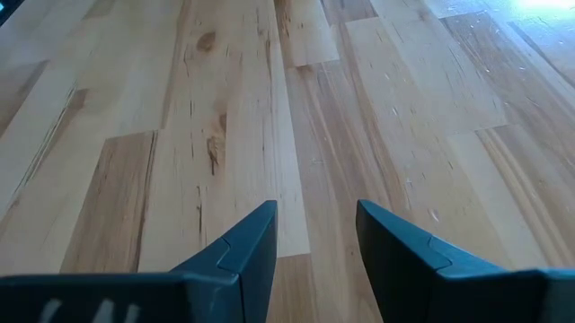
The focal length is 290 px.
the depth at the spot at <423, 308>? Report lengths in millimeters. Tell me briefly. It's 62mm away.
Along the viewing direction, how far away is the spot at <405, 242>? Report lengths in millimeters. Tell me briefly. 70mm from the camera.
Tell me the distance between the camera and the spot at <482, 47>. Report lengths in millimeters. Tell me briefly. About 212mm from the camera.
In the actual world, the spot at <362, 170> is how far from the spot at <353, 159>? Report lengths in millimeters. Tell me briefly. Approximately 9mm.
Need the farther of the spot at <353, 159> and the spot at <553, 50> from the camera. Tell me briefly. The spot at <553, 50>.
